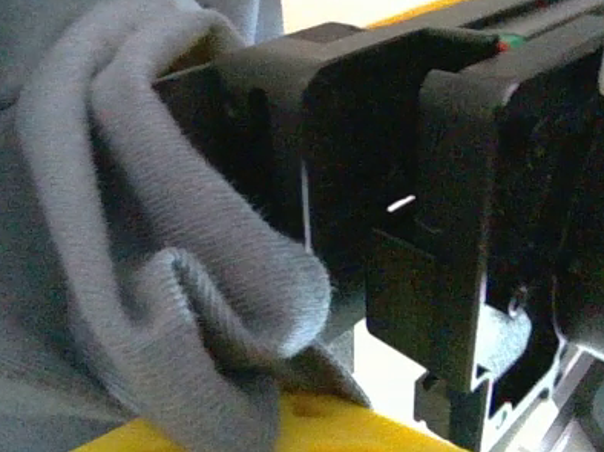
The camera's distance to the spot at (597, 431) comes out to 0.30 m.
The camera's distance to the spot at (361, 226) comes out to 0.08 m.
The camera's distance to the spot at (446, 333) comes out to 0.08 m.
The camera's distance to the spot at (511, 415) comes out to 0.10 m.
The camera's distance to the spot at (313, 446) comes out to 0.07 m.
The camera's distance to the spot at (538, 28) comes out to 0.08 m.
